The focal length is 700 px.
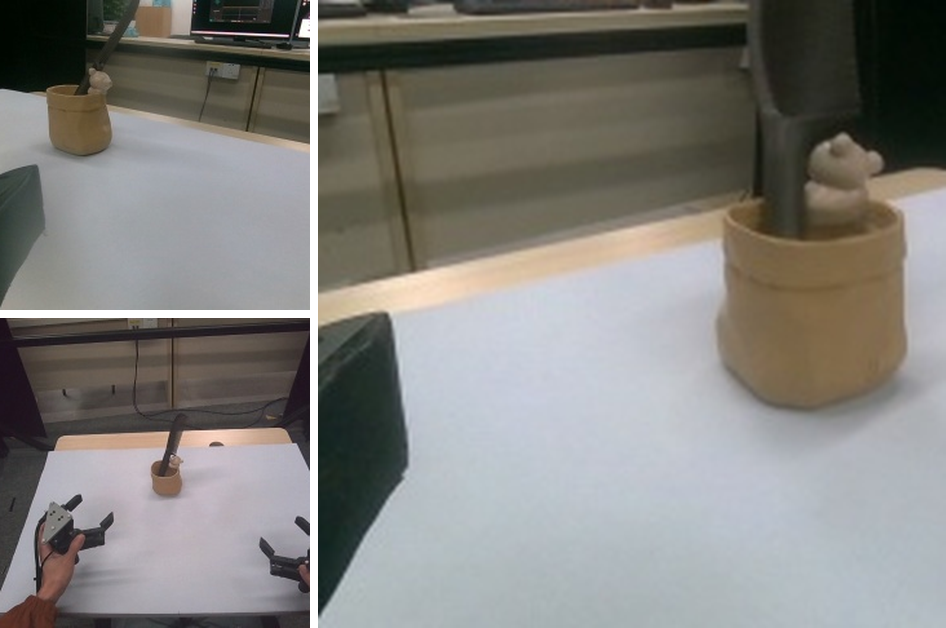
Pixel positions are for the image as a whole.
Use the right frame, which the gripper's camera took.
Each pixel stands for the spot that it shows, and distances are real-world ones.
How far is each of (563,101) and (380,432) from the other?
1.536m

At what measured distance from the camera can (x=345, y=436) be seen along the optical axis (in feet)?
0.258

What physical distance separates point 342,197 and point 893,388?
50.07 inches

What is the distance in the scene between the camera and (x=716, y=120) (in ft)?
5.789

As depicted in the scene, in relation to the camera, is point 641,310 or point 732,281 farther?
point 641,310

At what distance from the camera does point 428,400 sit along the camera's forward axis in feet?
1.033

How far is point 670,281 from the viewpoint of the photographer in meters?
0.420

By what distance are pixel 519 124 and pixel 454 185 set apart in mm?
191

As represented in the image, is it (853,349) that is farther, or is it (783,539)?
(853,349)

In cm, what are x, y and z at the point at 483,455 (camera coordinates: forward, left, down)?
(27.8, 5.8, 5.5)

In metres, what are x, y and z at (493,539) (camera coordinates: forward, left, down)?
(0.239, 0.046, 0.075)

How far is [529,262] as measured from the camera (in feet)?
1.644

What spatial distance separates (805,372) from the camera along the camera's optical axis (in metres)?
0.286

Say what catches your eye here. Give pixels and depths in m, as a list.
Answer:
- tan pot (812, 297): 0.271 m

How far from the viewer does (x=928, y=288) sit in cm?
40.9

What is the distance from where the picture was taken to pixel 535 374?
331mm

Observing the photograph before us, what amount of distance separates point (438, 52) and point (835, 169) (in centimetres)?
116.5
